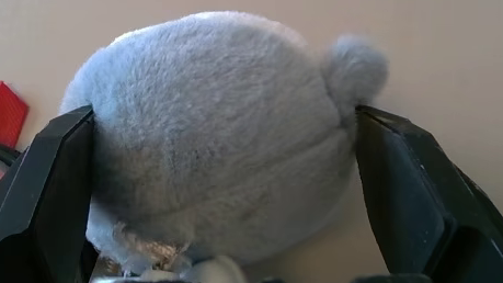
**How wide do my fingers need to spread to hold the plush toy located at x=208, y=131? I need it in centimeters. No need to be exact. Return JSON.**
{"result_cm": 8}

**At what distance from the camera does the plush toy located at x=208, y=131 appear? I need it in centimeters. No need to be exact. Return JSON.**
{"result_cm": 12}

